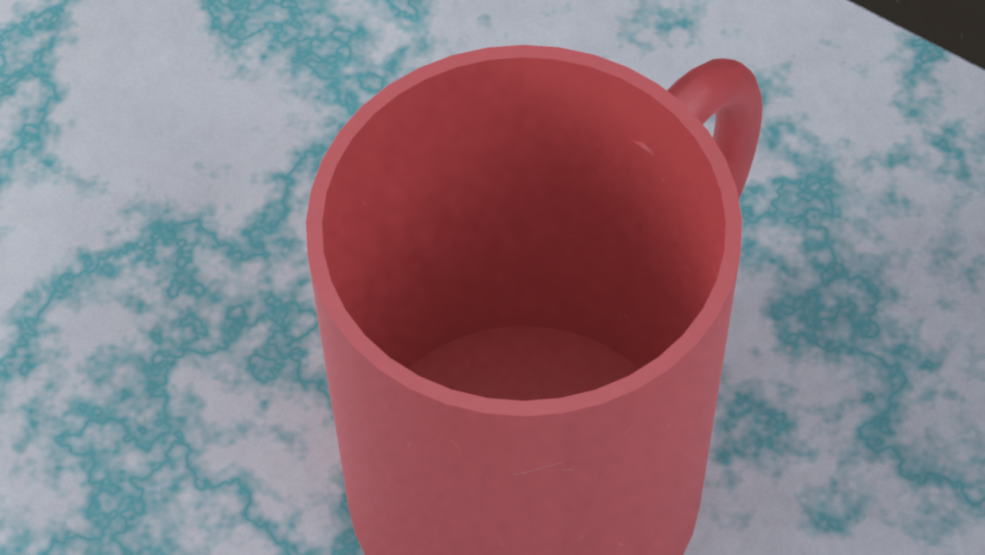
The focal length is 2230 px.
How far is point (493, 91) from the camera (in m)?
0.438
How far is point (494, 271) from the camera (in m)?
0.497
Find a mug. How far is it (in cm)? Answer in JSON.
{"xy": [529, 293], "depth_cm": 50.6}
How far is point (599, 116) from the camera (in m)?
0.440
